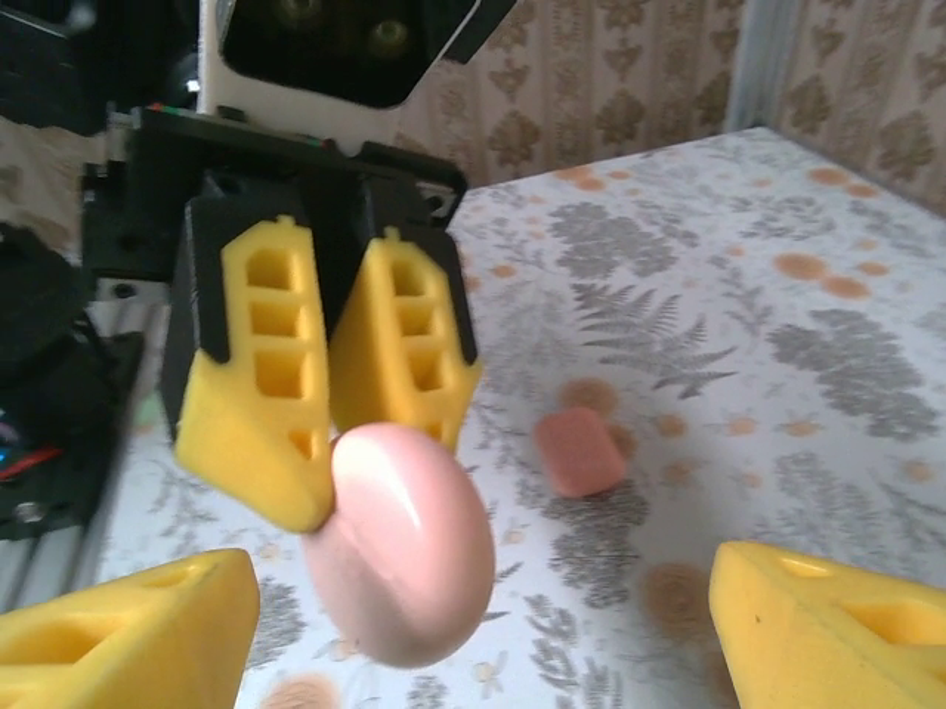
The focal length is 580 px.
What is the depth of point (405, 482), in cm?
10.4
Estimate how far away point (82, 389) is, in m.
0.405
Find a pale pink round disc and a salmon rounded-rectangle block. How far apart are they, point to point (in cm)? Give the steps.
Pale pink round disc: pixel (402, 560), depth ≈ 10.2 cm
Salmon rounded-rectangle block: pixel (583, 461), depth ≈ 33.7 cm
Difference across the image ≈ 7.9 cm
Depth difference = 33.7 - 10.2 = 23.5 cm
Total distance = √(difference across the image² + depth difference²) = √(7.9² + 23.5²) = 24.8 cm
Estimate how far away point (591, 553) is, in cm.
31.2
